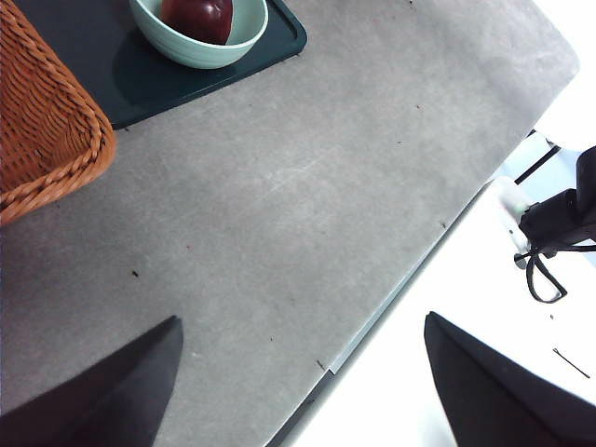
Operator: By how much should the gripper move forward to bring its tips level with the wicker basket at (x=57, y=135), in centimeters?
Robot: 18.2 cm in the pointing direction.
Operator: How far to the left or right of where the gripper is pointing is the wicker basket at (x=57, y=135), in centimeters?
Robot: About 16.7 cm left.
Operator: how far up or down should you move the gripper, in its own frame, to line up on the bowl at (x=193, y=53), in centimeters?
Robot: Shift 8.0 cm up.
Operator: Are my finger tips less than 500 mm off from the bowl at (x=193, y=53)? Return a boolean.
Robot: true
